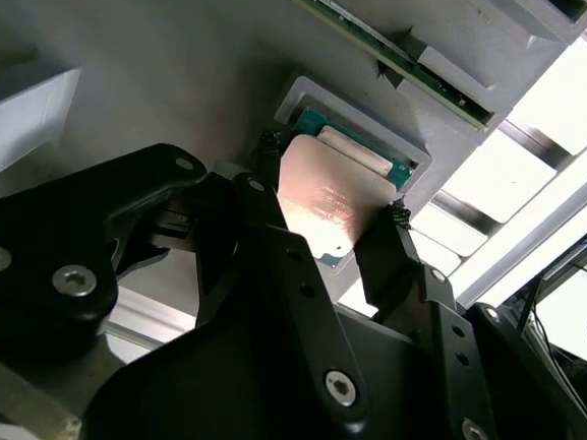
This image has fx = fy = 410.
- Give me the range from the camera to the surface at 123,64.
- The estimated depth of the surface at 123,64 from the camera is 14.2 cm.
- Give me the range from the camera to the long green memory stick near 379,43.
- The estimated depth of the long green memory stick near 379,43 from the camera is 12.0 cm.
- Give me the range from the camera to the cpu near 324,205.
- The estimated depth of the cpu near 324,205 from the camera is 14.6 cm.
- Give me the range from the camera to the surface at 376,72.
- The estimated depth of the surface at 376,72 from the camera is 14.0 cm.
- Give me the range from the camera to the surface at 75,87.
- The estimated depth of the surface at 75,87 from the camera is 14.7 cm.
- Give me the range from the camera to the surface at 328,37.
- The estimated depth of the surface at 328,37 from the camera is 13.5 cm.
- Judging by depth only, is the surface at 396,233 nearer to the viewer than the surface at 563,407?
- No
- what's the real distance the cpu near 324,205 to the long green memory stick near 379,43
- The 3D distance between the cpu near 324,205 and the long green memory stick near 379,43 comes to 5.6 cm.
